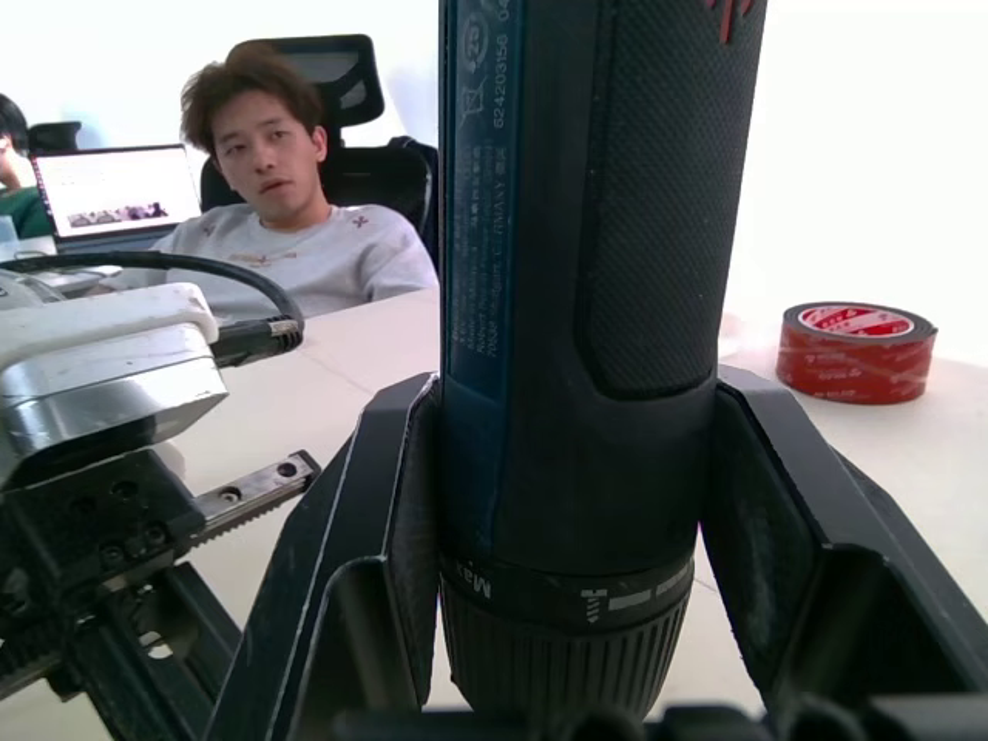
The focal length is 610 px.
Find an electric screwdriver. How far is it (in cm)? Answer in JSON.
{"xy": [595, 116], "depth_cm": 6.0}
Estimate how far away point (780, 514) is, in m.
0.063
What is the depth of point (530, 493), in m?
0.072
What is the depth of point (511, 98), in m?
0.061
